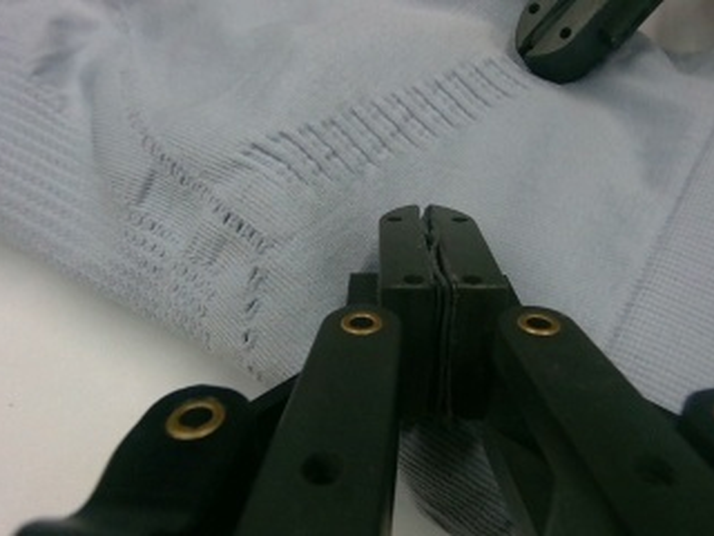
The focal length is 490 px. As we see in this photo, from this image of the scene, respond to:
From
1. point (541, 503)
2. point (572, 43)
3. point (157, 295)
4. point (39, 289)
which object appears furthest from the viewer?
point (39, 289)

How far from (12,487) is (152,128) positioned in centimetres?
9.3

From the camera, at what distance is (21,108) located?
0.499 ft

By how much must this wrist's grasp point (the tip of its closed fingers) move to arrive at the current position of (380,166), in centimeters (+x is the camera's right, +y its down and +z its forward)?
(-0.6, -2.0, 0.8)

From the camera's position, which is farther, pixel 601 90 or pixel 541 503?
pixel 601 90

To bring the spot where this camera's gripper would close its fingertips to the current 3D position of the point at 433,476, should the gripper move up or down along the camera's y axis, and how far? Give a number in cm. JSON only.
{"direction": "down", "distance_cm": 4.2}

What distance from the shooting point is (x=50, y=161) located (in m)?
0.14

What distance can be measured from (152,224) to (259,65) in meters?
0.05

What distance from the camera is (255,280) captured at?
4.07 inches

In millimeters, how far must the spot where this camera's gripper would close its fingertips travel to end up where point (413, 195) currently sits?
14

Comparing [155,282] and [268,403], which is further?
[155,282]

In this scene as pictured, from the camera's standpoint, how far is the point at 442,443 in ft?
0.28

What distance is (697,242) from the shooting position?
0.316 feet

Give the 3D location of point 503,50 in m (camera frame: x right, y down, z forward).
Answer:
(0.043, -0.063, 0.138)

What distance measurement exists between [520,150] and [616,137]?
26 millimetres

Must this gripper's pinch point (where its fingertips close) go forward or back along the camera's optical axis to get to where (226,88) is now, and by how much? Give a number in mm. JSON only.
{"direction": "forward", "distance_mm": 23}

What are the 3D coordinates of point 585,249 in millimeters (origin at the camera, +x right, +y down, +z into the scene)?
(49, -4, 100)

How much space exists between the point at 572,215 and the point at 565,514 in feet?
0.23

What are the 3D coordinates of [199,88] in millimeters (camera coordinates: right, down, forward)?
(-42, -48, 133)

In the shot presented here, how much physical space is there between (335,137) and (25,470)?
11.0cm

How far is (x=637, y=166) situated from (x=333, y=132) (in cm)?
7.3

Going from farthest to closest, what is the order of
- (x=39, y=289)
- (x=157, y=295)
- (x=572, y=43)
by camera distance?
1. (x=39, y=289)
2. (x=572, y=43)
3. (x=157, y=295)

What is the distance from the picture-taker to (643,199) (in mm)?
104

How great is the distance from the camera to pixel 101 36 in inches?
6.80

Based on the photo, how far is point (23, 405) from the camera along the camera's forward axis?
131 millimetres

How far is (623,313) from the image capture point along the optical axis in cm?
9.0

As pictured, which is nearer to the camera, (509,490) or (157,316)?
(509,490)
